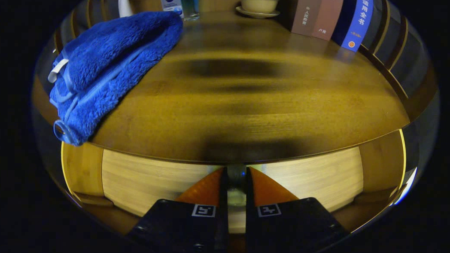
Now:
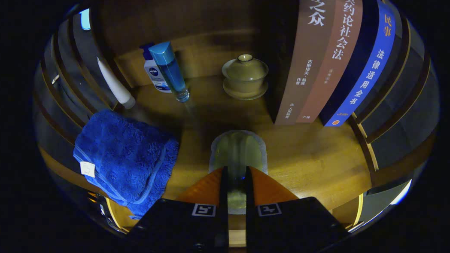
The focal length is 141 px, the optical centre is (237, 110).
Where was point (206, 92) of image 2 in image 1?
[217, 17]
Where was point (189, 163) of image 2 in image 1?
[189, 52]
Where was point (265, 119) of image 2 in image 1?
[281, 31]
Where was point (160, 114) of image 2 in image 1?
hidden
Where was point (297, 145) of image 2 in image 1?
[320, 51]
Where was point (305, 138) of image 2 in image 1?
[325, 49]
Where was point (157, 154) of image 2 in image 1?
[157, 25]
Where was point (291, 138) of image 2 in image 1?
[311, 45]
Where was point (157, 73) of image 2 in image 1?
out of view
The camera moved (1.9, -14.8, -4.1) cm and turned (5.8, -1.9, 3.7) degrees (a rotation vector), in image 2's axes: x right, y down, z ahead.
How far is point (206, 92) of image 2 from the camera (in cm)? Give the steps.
Match in image 1: (217, 17)
Lens distortion: too large to triangulate
Estimated depth ~ 29.0 cm
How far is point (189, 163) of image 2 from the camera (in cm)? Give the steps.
Match in image 1: (189, 52)
Lens distortion: too large to triangulate
Estimated depth ~ 18.9 cm
